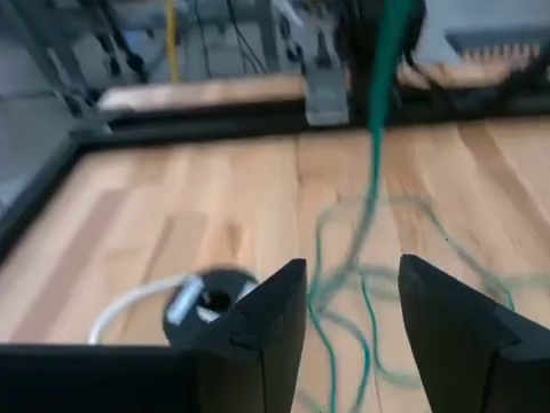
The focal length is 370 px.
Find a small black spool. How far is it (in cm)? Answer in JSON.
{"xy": [206, 296], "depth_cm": 25.6}
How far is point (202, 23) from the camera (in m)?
1.957
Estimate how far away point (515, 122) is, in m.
0.443
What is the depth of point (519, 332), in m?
0.062
